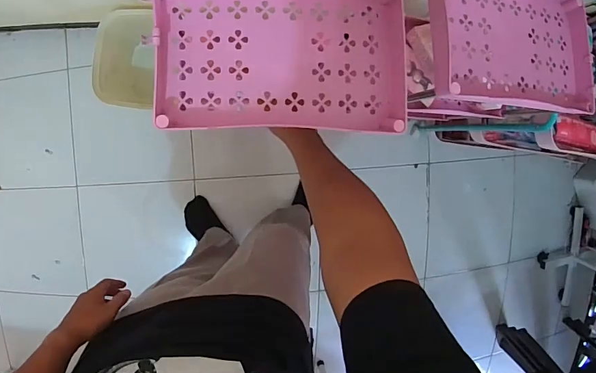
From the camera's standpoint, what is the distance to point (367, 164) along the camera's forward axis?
140.2 cm

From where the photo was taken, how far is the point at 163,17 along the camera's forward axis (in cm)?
46.1

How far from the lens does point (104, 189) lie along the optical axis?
1.261 metres

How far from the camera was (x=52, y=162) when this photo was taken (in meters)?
1.213

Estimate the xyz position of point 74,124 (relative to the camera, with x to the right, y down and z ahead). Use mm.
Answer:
(-711, -199, 1205)

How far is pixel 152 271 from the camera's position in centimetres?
130.2

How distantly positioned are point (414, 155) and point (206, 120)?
3.419 feet

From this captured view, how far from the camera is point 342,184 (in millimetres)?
505

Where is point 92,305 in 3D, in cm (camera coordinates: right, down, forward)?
(-29.1, 18.2, 55.0)

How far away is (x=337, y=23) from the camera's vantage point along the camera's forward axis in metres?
0.507

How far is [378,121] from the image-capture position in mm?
538

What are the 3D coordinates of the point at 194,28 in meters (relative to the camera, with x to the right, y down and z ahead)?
(-0.118, -0.191, 0.474)

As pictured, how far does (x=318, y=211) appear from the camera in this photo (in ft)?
1.631
